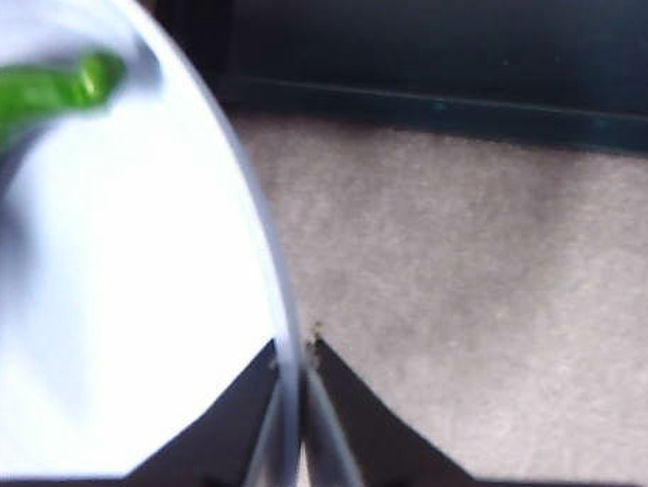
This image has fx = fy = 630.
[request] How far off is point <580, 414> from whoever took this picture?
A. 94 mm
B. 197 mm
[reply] B
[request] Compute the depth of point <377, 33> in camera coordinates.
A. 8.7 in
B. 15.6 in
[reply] A
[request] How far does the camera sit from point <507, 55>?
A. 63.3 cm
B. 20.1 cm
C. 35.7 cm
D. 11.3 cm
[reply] B
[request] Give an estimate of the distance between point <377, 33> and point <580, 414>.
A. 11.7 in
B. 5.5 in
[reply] B
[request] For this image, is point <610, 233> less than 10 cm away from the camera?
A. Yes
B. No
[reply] B
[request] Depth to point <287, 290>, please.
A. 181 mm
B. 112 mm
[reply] B
